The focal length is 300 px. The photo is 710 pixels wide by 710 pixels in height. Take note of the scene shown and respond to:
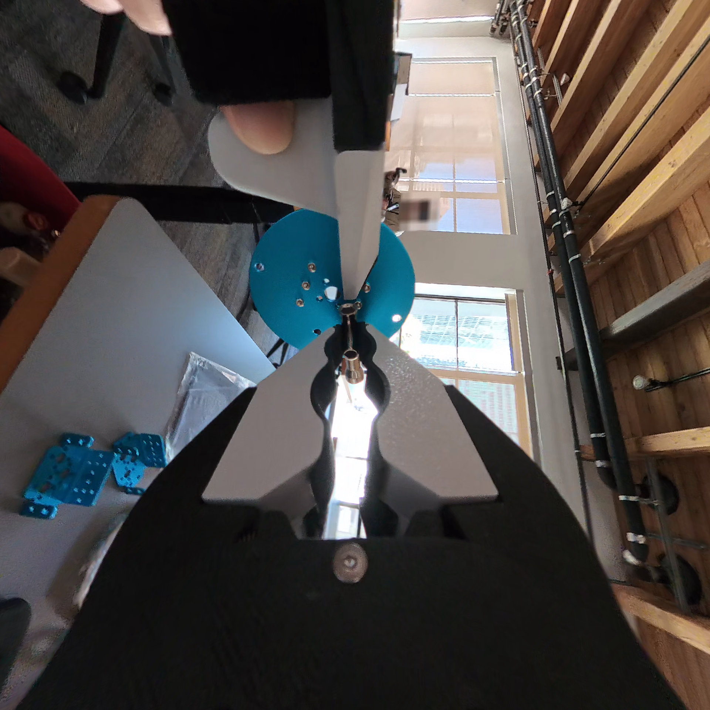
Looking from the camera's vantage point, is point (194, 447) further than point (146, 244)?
No

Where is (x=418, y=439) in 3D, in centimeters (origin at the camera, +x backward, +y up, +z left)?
(-7.7, -2.2, -1.6)

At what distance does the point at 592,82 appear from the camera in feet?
12.562

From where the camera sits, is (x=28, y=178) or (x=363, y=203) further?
(x=28, y=178)

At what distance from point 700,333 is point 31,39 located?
4.001 m

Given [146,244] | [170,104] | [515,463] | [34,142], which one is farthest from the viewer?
[170,104]

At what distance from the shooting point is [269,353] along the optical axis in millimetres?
2247

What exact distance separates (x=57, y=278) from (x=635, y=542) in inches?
137.69

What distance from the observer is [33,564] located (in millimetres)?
225

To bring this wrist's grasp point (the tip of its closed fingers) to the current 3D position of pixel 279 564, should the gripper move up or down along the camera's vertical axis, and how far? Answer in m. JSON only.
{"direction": "down", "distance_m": 0.048}

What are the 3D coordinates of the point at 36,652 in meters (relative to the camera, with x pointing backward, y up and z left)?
(-0.233, -0.233, 0.249)

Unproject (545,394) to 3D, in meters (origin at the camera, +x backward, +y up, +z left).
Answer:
(-3.557, -0.470, -2.281)

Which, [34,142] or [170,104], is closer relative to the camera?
[34,142]

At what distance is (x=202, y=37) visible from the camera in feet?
0.244

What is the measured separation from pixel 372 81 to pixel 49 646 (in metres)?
0.430

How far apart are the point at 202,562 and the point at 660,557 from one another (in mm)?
3977

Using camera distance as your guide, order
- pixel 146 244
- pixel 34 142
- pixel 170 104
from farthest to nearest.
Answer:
pixel 170 104 > pixel 34 142 > pixel 146 244

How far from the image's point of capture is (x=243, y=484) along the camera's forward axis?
0.067 metres

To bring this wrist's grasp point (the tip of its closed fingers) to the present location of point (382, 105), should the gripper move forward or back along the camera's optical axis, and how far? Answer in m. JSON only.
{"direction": "back", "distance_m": 0.074}

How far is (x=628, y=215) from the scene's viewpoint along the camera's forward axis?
2850mm

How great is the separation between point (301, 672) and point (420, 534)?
0.027m

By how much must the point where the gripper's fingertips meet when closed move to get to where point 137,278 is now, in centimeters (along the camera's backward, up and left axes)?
(-14.1, 6.2, 21.3)

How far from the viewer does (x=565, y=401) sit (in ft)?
11.532

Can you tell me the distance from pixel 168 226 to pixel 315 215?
4.858 feet

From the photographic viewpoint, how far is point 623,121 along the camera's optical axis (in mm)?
3160

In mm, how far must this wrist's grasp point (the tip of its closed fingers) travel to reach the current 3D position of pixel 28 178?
876

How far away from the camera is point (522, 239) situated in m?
4.433
